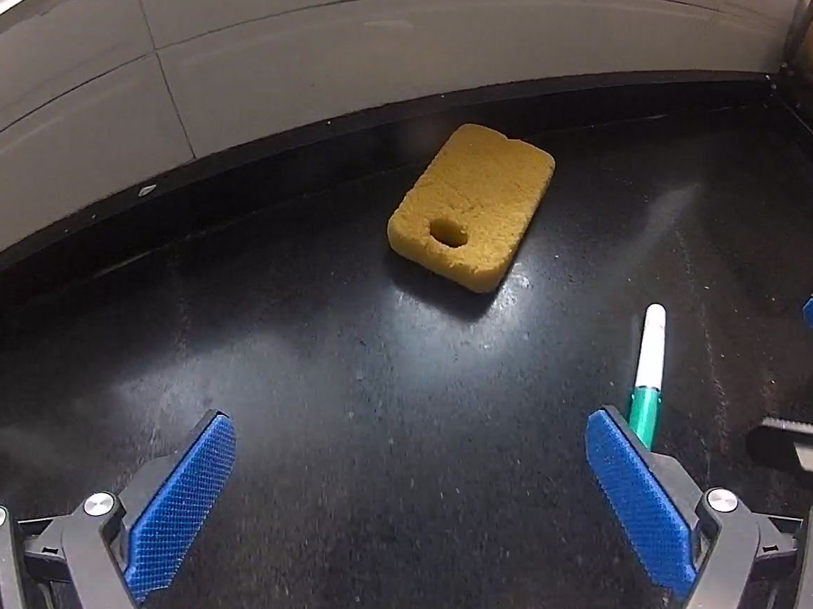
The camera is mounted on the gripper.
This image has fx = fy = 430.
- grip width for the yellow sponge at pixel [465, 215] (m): 0.064
